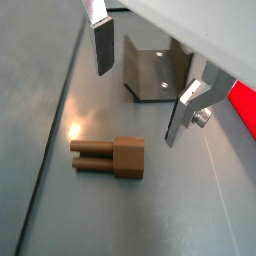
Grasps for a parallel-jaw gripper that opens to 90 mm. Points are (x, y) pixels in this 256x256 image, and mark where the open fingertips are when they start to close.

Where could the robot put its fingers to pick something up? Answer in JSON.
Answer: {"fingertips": [[122, 131], [128, 199]]}

